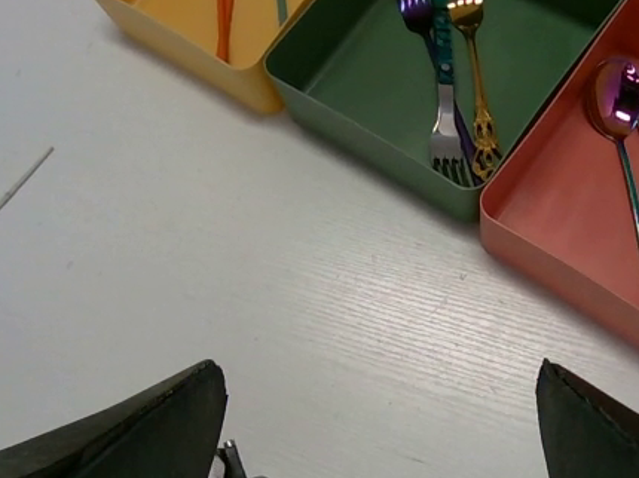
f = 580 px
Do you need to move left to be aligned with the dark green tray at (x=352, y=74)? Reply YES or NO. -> YES.
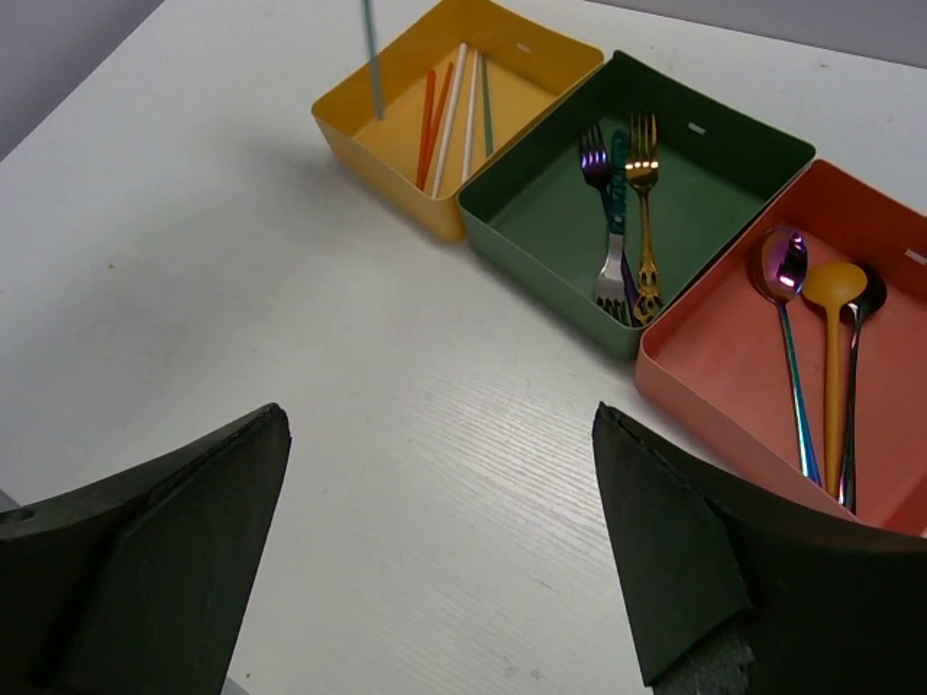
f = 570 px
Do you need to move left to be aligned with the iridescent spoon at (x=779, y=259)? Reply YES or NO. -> NO.
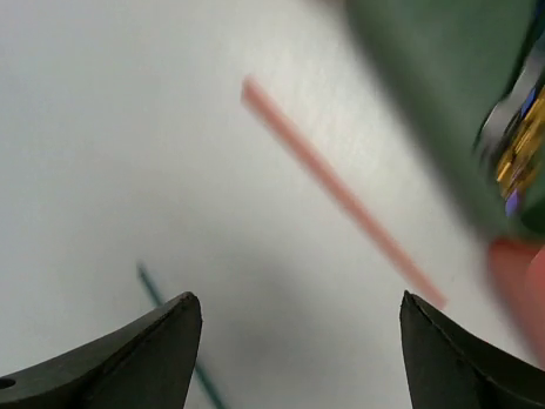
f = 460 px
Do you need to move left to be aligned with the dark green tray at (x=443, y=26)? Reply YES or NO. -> NO.
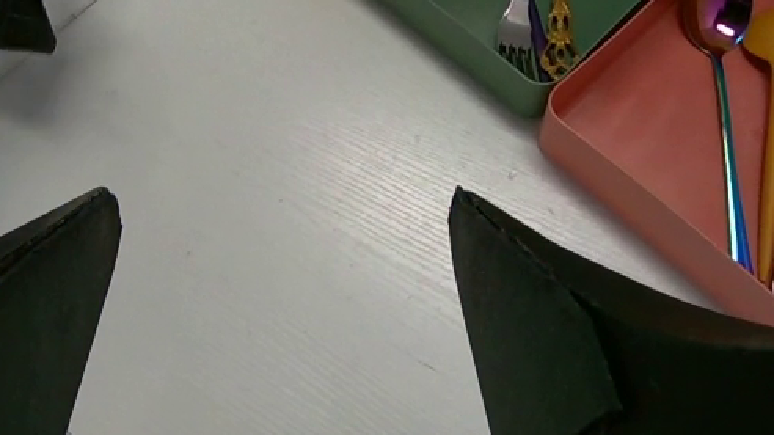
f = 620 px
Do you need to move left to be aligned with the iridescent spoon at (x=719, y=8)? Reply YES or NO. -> NO.
